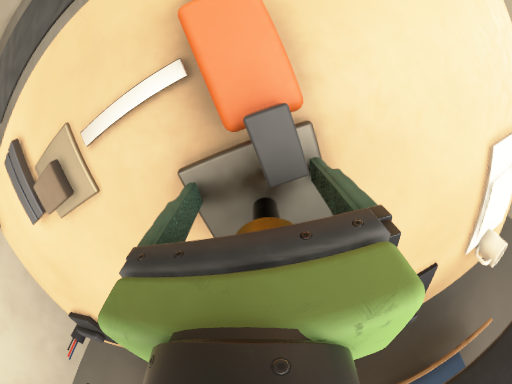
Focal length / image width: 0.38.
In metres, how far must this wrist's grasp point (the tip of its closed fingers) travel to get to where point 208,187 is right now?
0.04

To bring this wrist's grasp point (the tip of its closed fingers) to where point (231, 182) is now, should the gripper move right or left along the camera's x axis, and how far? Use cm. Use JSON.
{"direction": "left", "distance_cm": 2.1}

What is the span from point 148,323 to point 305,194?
0.17 m

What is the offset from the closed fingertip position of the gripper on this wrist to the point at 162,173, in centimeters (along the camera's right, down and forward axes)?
(-10.0, -1.0, 1.1)

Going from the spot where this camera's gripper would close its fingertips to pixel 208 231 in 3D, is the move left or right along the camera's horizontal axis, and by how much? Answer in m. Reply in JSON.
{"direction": "left", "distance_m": 0.056}

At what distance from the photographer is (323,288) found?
0.149 feet

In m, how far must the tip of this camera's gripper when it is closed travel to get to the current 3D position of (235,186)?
0.02

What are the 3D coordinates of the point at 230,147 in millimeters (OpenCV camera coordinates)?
(-24, -41, 176)

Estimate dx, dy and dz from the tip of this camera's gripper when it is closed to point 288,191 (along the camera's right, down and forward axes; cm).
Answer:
(3.5, 1.0, 0.5)

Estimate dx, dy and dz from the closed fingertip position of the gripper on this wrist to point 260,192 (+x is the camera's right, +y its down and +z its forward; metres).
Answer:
(0.007, 0.011, 0.005)

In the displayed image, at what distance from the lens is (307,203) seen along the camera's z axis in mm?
197

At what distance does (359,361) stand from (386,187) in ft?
2.19

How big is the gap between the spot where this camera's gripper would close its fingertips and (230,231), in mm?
65

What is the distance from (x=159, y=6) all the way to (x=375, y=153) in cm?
28.3

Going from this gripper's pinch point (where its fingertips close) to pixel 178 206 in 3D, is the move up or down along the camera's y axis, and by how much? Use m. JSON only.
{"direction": "down", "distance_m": 0.021}

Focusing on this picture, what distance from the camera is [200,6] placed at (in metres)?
0.09

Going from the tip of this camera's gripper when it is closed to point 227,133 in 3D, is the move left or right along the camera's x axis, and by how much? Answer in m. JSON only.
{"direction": "left", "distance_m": 0.025}

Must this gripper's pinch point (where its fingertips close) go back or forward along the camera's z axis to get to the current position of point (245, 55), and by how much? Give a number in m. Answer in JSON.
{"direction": "back", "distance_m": 0.082}

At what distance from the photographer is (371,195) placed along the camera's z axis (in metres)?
0.21

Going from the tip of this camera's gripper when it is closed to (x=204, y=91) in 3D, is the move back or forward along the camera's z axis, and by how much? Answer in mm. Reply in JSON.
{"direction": "back", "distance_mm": 24}
